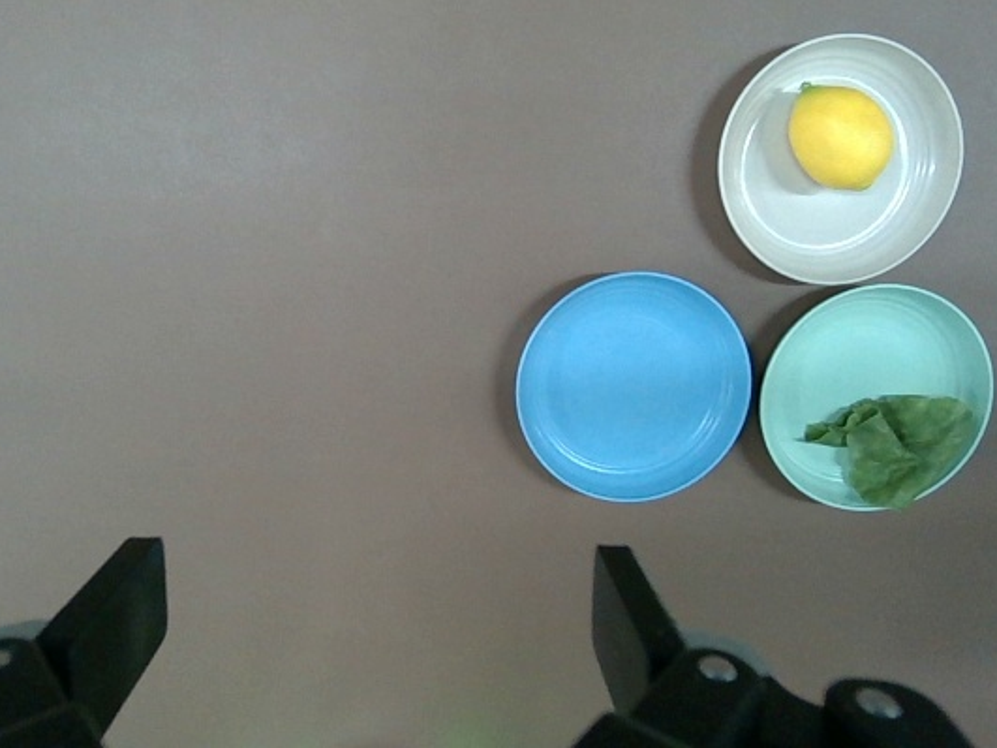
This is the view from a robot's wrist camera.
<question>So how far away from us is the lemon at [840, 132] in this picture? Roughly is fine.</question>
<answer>0.54 metres</answer>
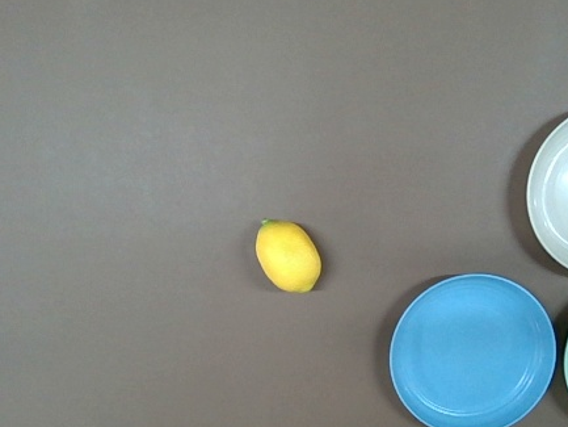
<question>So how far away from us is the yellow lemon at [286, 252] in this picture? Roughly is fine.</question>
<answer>0.55 metres</answer>
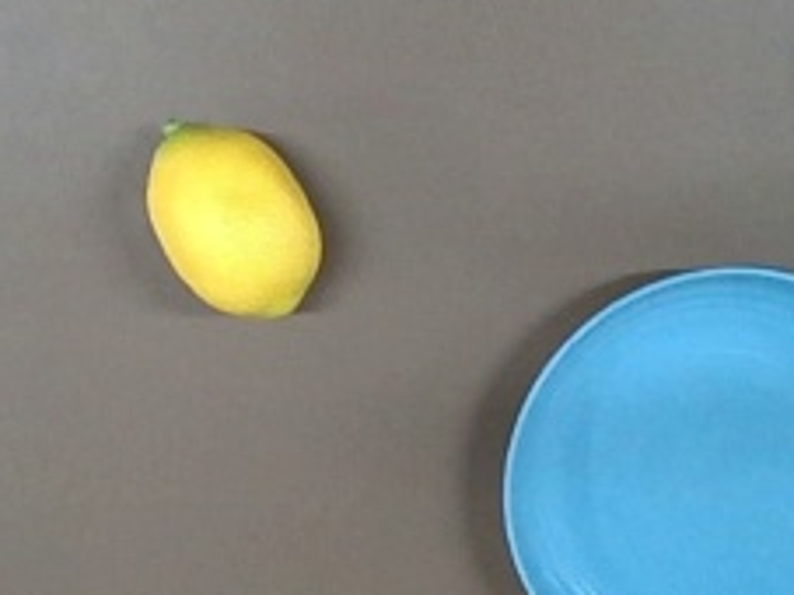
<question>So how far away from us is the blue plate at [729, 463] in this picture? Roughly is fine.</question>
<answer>0.62 metres</answer>
